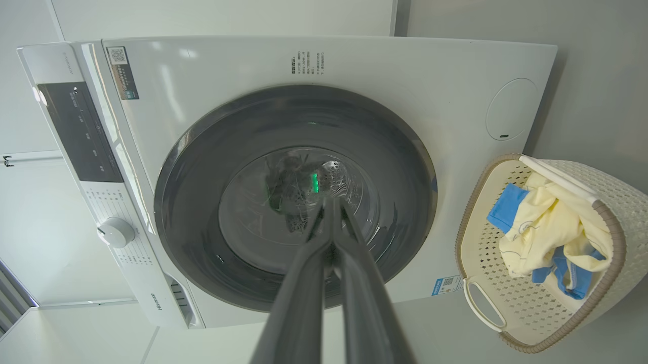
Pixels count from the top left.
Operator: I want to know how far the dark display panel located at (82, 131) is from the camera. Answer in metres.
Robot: Roughly 0.319 metres
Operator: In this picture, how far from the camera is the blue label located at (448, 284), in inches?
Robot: Roughly 22.8 inches
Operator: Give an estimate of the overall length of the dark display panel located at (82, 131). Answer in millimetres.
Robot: Roughly 135 millimetres
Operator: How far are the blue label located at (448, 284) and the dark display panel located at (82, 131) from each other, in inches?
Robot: Roughly 28.8 inches
